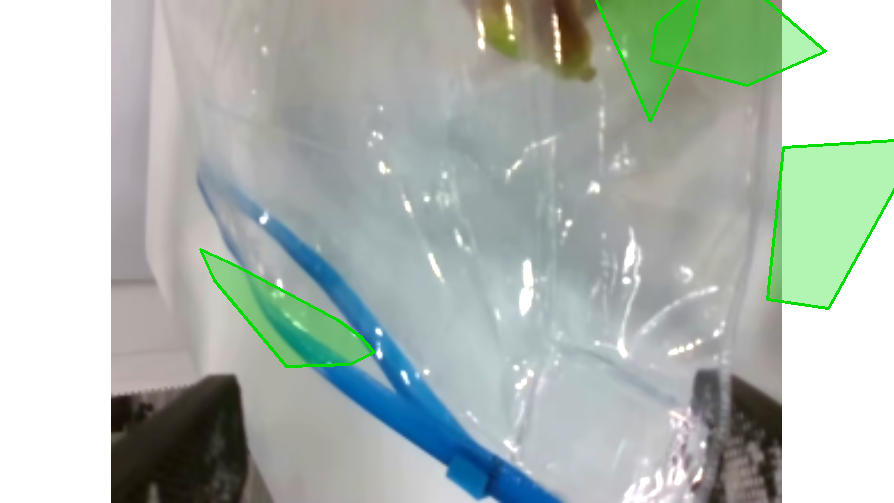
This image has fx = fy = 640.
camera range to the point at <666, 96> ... 152 mm.
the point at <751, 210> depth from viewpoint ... 135 mm.
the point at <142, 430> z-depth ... 96 mm.
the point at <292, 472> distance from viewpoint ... 319 mm.
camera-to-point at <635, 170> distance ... 160 mm.
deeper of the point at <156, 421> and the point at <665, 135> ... The point at <665, 135>.
